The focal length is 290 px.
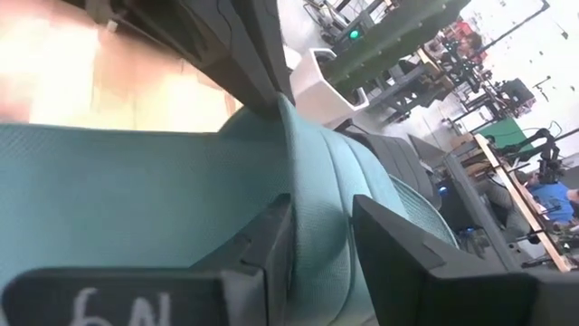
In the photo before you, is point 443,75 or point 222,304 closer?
point 222,304

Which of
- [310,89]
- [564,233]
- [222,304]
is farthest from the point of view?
[564,233]

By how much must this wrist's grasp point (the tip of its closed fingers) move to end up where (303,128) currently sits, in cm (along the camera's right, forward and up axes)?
(-0.5, 0.8, 3.1)

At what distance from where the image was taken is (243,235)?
0.240 feet

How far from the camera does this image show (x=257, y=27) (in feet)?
0.363

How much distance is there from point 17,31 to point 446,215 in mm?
2973

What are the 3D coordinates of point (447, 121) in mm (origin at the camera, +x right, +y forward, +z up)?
(2590, 4848, 640)

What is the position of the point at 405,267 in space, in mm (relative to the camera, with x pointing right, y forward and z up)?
(26, 66, -24)

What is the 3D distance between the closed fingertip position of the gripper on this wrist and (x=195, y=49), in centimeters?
7.7

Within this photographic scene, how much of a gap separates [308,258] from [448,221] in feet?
9.705

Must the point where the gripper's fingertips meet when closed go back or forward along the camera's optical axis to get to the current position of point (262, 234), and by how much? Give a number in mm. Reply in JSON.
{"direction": "back", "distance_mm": 35}

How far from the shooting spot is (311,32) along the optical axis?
10.838 feet

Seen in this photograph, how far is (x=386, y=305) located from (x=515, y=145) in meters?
3.546

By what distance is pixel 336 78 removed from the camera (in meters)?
0.484

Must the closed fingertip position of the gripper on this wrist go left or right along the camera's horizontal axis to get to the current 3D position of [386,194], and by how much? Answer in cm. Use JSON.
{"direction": "right", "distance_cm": 3.3}

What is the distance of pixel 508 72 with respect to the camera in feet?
14.224

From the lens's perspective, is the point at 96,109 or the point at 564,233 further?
the point at 564,233

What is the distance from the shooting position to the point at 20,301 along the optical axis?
0.034 metres

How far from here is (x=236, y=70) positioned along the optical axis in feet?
0.359

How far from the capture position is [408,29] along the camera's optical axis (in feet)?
1.376

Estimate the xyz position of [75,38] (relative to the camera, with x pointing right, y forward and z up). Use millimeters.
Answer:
(-263, 358, 149)

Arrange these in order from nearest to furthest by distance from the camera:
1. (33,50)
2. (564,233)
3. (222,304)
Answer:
(222,304) < (33,50) < (564,233)

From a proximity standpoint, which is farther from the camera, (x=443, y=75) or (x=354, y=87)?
(x=443, y=75)

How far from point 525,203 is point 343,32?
2459mm

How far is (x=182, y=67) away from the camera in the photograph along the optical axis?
46.0cm

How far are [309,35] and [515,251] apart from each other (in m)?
2.923

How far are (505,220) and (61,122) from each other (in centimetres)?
375.9
